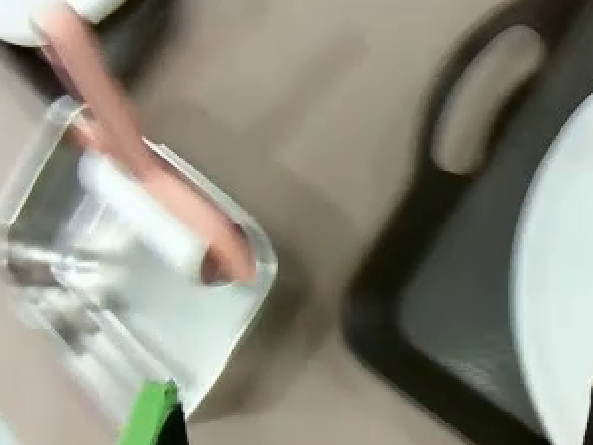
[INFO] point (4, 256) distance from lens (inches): 17
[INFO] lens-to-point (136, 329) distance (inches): 17
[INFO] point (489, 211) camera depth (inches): 14
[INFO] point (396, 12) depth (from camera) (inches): 15
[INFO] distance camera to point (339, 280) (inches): 15
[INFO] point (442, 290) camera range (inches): 14
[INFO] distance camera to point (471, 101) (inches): 14
